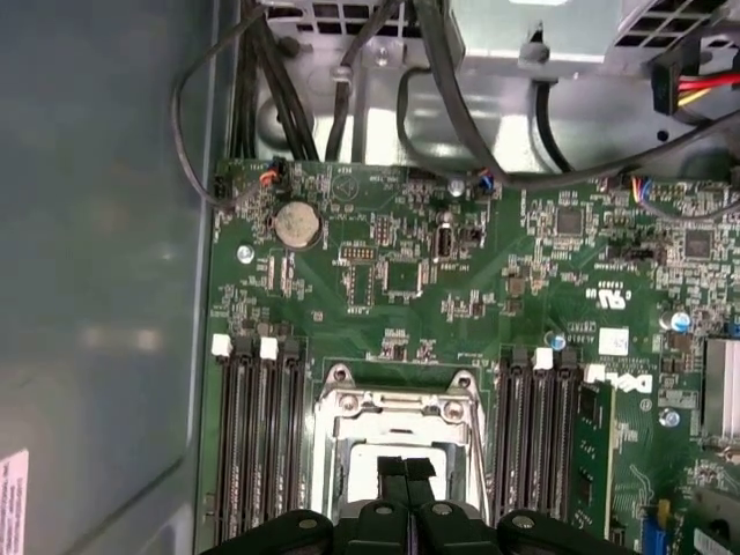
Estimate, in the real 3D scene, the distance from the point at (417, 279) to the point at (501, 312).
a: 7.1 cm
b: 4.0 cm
b
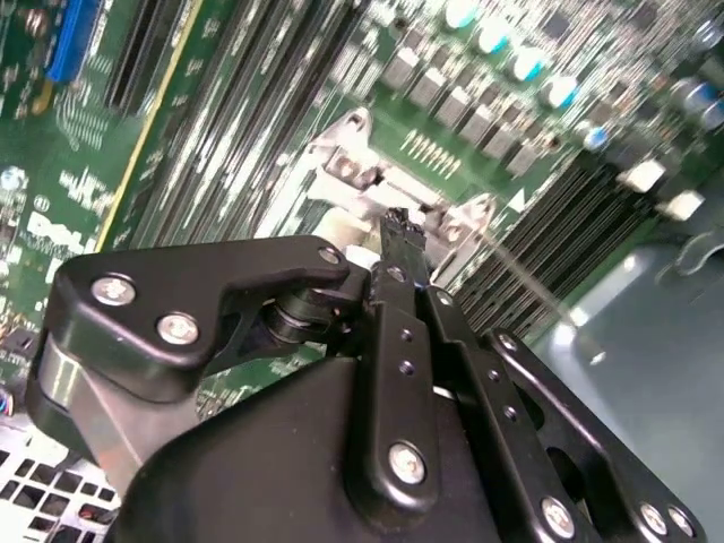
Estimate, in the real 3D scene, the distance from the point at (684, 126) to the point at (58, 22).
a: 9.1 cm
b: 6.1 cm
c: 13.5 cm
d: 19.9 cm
d
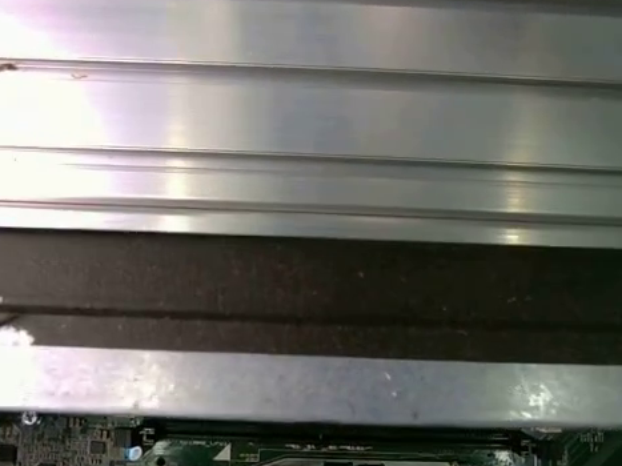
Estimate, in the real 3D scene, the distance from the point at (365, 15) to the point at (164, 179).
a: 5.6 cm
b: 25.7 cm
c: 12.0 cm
c
